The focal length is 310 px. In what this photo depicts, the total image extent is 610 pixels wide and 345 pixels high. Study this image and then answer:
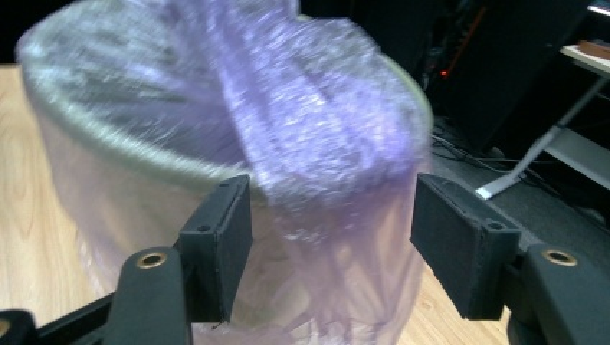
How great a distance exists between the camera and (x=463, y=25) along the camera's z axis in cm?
175.4

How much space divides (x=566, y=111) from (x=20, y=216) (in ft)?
6.457

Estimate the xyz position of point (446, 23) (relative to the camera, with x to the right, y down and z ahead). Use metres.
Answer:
(0.790, -0.825, 1.723)

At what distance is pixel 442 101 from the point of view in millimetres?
2015

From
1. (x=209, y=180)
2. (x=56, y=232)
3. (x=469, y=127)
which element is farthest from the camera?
(x=469, y=127)

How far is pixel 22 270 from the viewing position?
0.253 metres

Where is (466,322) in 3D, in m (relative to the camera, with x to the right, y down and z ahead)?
(0.164, 0.152, 0.314)

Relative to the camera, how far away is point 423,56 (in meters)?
1.716

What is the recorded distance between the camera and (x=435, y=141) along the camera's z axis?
1912 millimetres

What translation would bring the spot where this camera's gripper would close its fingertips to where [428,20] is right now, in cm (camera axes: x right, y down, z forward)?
(53.7, -67.6, 125.9)

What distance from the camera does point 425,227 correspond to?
9.5 centimetres

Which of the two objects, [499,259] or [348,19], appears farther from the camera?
[348,19]

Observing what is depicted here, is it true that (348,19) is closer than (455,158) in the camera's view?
Yes

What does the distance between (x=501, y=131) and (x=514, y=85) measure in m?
0.255

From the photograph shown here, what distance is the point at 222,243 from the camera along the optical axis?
69 mm

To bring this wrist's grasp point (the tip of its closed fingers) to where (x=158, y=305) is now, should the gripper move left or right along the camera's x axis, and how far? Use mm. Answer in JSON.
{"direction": "left", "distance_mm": 33}

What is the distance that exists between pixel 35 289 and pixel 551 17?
174.9 cm

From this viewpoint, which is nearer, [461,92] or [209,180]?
[209,180]

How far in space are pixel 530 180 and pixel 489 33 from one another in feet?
2.809

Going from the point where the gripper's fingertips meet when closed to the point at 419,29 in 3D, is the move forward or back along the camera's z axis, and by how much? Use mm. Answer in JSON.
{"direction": "forward", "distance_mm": 1292}

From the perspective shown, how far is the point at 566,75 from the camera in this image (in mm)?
1423

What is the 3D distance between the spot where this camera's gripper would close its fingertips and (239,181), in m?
0.034

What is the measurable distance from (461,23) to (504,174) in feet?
2.919

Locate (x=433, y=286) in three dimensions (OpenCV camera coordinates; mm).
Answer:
(140, 124, 336)

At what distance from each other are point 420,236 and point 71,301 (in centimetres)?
27.7

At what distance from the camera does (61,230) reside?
28.6cm

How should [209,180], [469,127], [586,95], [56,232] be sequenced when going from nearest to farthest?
[209,180]
[56,232]
[586,95]
[469,127]
